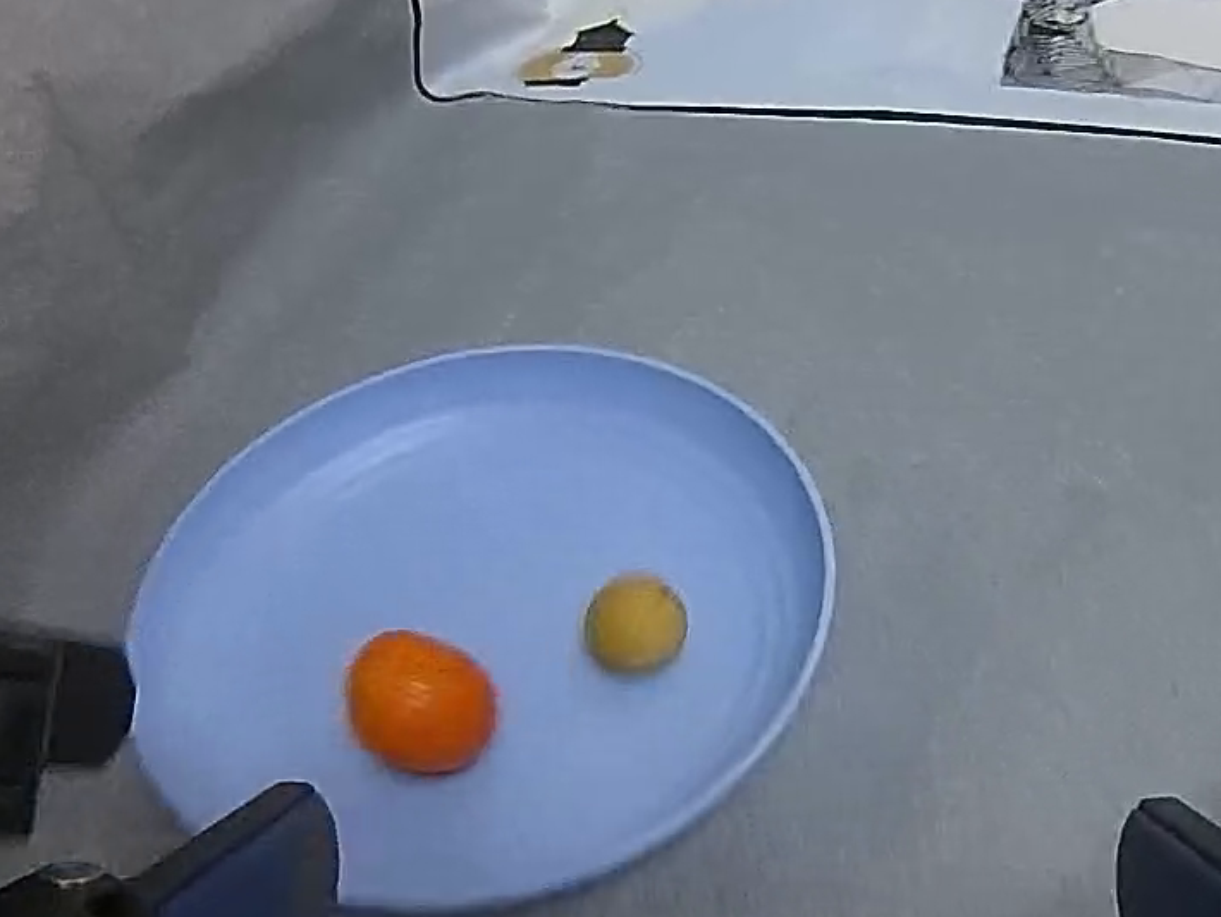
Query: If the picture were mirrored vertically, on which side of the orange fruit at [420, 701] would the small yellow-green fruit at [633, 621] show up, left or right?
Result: right
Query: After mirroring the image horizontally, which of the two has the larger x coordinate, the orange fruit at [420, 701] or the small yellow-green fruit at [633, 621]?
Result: the orange fruit
